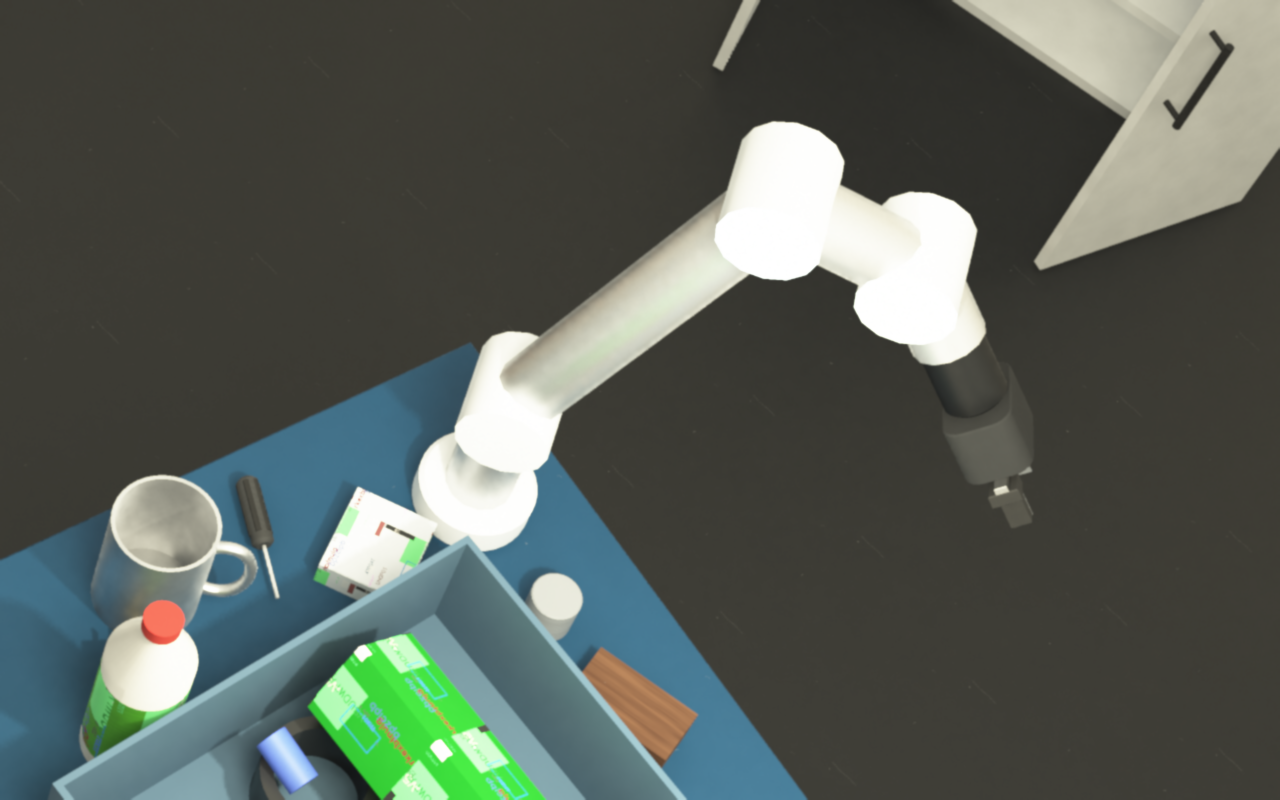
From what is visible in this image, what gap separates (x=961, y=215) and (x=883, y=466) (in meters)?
1.437

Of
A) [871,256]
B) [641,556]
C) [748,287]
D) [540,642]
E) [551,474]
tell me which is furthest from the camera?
[748,287]

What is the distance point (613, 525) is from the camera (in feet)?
12.281

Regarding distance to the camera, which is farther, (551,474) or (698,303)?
(551,474)

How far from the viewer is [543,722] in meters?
2.659

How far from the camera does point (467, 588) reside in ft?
8.709

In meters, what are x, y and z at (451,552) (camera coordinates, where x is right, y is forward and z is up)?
(-0.149, 2.614, -0.120)

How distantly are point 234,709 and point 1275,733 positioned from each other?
1.668 meters

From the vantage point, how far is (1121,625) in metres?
3.863

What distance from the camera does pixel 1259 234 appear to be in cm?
425.2

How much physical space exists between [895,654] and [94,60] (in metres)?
1.165

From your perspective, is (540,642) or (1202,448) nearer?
(540,642)

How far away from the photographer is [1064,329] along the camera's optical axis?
13.381 feet

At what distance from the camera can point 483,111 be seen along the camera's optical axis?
401.1 cm

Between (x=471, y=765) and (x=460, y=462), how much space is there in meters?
0.309

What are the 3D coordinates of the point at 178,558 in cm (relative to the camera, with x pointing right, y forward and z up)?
(-37.2, 267.2, -12.8)

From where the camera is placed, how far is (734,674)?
3682 mm
